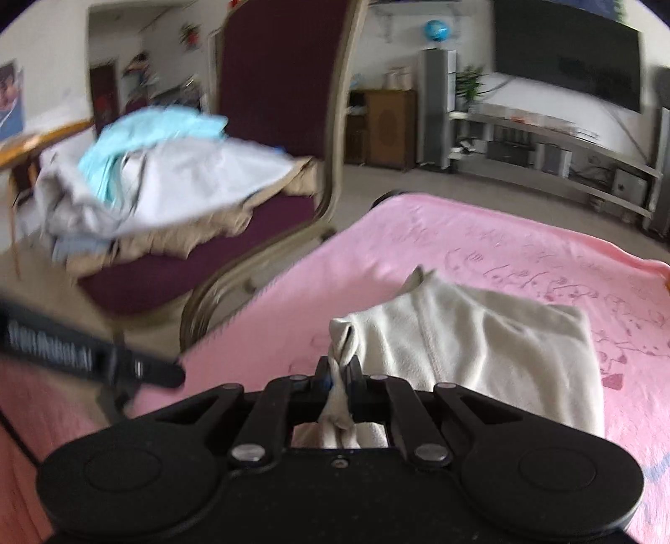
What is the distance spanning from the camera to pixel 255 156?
33.2cm

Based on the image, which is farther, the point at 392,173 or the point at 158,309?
the point at 392,173

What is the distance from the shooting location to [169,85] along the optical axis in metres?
3.22

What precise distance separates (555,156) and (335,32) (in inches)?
76.52

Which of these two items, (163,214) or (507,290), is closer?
(163,214)

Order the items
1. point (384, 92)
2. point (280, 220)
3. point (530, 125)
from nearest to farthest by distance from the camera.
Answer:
point (280, 220), point (530, 125), point (384, 92)

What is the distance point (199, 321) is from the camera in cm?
31.2

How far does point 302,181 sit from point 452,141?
206.2 cm

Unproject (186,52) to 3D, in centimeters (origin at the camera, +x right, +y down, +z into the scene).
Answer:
(-202.8, -312.0, 282.1)

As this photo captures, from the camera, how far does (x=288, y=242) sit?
41.3cm

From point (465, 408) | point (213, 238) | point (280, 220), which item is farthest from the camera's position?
point (280, 220)

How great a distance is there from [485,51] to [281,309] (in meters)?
2.47

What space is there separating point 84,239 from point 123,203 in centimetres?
6.5

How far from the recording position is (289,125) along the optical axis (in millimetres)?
519

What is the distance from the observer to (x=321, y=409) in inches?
3.61

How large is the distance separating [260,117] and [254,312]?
0.45 meters

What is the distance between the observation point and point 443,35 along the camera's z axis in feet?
5.37

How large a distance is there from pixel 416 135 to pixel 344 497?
8.155 ft

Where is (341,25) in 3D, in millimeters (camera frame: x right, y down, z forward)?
(-1, -469, 403)

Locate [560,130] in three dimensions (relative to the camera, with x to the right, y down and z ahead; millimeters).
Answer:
(1525, -1116, 1567)

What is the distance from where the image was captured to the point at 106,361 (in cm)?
10.2

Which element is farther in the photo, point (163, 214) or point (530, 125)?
point (530, 125)

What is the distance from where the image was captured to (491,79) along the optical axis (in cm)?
171.1
